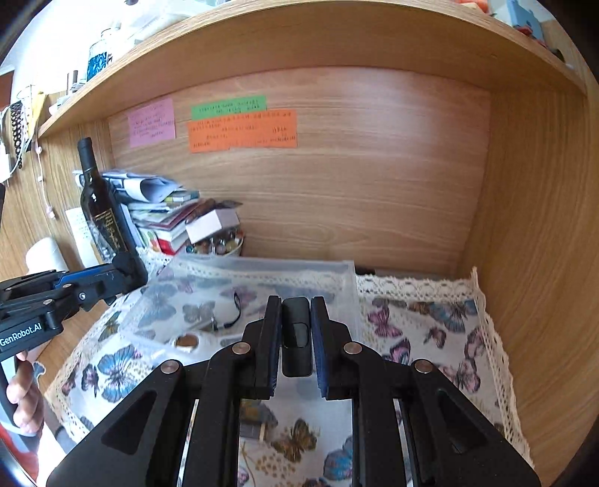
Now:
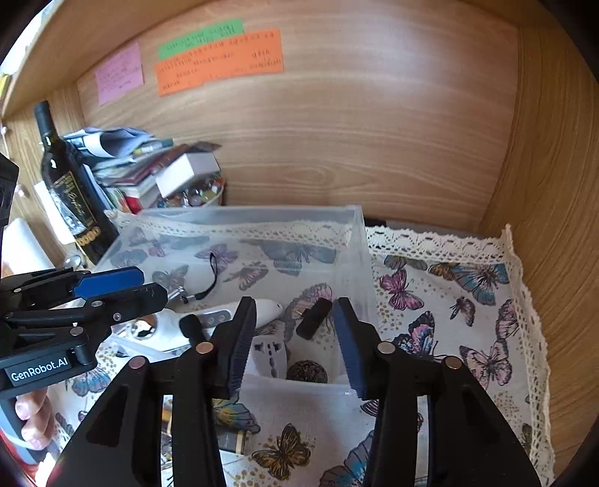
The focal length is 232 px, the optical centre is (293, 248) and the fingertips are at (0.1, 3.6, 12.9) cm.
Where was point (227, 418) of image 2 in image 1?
[252, 415]
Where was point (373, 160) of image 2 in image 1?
[365, 221]
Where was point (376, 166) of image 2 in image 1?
[368, 226]
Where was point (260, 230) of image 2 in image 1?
[274, 277]
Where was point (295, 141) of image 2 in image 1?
[303, 204]
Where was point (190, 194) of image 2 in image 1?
[215, 243]
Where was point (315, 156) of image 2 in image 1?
[319, 218]
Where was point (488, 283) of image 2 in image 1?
[459, 315]
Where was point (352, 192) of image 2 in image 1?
[348, 247]
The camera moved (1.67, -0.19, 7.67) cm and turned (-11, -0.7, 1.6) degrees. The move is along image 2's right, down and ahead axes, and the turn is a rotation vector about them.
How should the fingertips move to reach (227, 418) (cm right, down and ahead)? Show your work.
Same point in image 1: (252, 415)
Lens distortion: large, but it mostly cancels out here
With the camera's turn undone = (252, 415) rotated by (11, 0.7, -1.6) degrees = (263, 356)
Shift in y = 356 - 418 = -62 px
Pixels from centre = 356 - 248 = 108 px
Depth = (focal length · move down - pixels from centre · move ahead) / shift = (232 · (-0.19) - 108 · 7.67) / (-62) = (-44.08 - 828.36) / (-62) = -872.44 / (-62) = 14.1 cm
Right of the camera ≈ -5.2 cm
Down from the camera ≈ 13.4 cm
Offset = (right, down, depth) - fingertips = (-5.2, 13.4, 14.1) - (0.1, 3.6, 12.9) = (-5.3, 9.8, 1.2) cm
Between the fingers? no
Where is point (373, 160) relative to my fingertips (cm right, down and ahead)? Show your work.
Same point in image 1: (365, 221)
Lens distortion: too large to triangulate
Estimated depth ≈ 28.1 cm
Right of the camera ≈ 10.7 cm
Down from the camera ≈ -11.7 cm
Offset = (right, down, depth) - fingertips = (10.7, -11.7, 28.1) - (0.1, 3.6, 12.9) = (10.6, -15.3, 15.2) cm
Between the fingers? no
